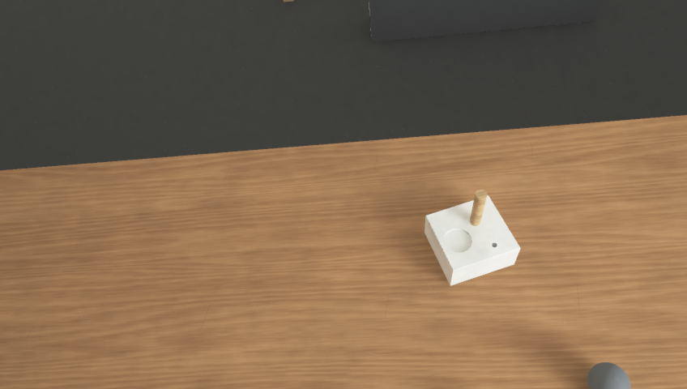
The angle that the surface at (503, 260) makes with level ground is 90 deg.
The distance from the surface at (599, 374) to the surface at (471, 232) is 20 cm.
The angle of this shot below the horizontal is 54 deg.
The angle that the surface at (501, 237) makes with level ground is 0 deg.
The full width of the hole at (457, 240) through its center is 3 cm.
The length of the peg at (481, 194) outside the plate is 6 cm.
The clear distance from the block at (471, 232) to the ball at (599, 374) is 14 cm.
